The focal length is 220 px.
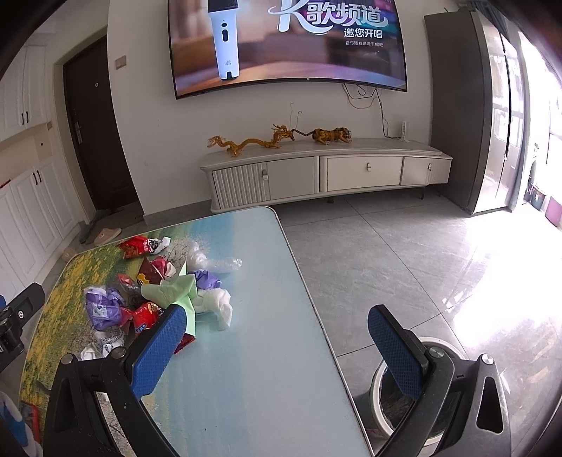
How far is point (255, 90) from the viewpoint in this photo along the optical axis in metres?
1.045

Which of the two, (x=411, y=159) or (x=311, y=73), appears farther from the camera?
(x=411, y=159)

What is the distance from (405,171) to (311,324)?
142.6cm

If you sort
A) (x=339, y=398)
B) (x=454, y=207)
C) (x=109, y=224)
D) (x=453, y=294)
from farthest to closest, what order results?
(x=109, y=224), (x=454, y=207), (x=453, y=294), (x=339, y=398)

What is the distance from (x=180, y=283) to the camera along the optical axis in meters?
0.216

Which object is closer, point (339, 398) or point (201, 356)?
point (339, 398)

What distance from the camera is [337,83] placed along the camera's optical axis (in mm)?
1098

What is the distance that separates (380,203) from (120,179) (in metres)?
2.387

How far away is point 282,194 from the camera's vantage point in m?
1.204

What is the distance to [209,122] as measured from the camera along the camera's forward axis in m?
1.116

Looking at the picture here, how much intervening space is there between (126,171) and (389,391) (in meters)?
2.463

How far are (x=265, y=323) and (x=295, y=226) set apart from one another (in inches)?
40.04

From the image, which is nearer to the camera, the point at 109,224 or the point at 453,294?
the point at 453,294

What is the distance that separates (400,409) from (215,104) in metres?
1.591

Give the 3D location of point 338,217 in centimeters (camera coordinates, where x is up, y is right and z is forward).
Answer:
(16.5, 37.0, 127.6)

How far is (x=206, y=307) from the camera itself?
0.243 m

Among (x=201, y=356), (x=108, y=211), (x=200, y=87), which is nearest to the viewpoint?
(x=201, y=356)

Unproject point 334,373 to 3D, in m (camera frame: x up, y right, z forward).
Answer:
(-0.128, 0.057, 0.183)

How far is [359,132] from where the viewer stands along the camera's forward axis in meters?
1.320

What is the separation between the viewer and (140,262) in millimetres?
354

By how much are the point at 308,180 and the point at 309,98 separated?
0.566 meters

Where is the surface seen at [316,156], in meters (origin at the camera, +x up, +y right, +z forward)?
(0.484, 0.212, 1.103)

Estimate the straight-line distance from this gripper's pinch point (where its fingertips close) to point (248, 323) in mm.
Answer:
132

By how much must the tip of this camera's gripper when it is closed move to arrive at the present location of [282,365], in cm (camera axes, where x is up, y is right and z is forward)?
(-8.6, 0.4, 6.8)

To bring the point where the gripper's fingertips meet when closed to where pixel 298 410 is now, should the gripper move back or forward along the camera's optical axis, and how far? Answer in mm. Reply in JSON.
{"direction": "forward", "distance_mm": 27}

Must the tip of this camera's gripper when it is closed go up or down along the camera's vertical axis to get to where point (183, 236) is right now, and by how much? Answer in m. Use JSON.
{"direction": "up", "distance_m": 0.054}

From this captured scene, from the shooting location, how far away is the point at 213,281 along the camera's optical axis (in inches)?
10.56
